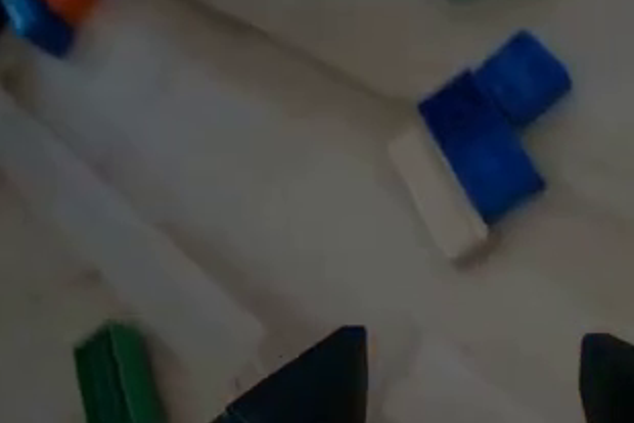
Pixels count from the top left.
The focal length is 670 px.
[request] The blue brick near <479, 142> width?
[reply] About 3.2 cm.
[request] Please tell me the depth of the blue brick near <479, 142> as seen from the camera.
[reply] About 30.4 cm.
